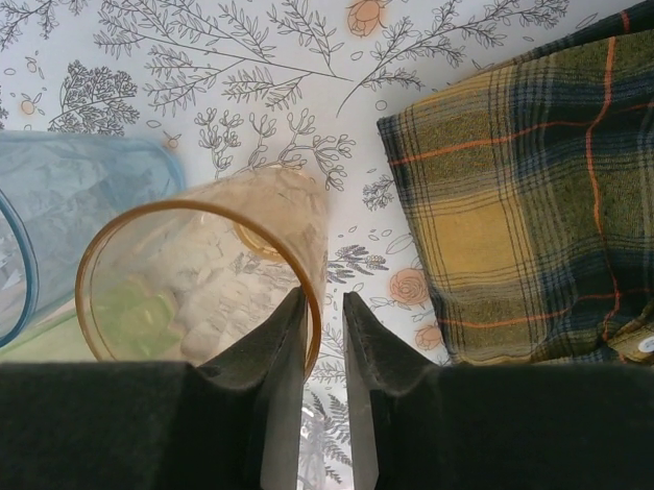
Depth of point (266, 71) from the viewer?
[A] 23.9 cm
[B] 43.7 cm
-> A
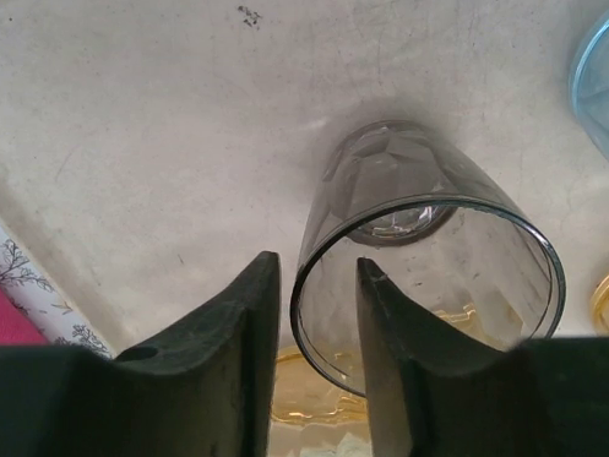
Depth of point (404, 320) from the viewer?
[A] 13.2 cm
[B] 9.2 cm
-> B
